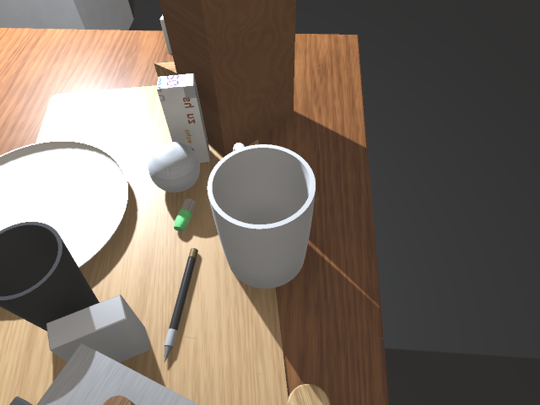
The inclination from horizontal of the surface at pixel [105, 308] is 0 degrees.
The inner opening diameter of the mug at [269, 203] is 0.081 m.
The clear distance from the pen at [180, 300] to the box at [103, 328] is 0.013 m.
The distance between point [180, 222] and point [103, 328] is 0.153 m.
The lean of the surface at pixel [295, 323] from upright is 90 degrees.
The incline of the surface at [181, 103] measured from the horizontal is 90 degrees.
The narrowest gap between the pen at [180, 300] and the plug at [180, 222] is 0.025 m.
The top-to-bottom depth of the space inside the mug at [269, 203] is 0.108 m.
